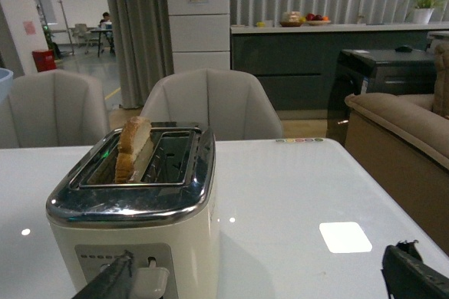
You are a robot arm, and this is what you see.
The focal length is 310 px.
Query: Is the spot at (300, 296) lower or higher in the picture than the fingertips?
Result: lower
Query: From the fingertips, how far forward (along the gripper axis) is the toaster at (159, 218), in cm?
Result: approx. 12.7 cm
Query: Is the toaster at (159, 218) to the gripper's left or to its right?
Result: left
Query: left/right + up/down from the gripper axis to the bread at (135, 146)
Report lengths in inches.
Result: 4.0 in to the left and 2.3 in down
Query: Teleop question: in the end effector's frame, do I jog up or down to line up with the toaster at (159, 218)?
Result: down
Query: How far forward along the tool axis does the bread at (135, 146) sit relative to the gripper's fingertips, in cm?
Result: approx. 23.4 cm
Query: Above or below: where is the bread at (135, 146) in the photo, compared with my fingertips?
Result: above
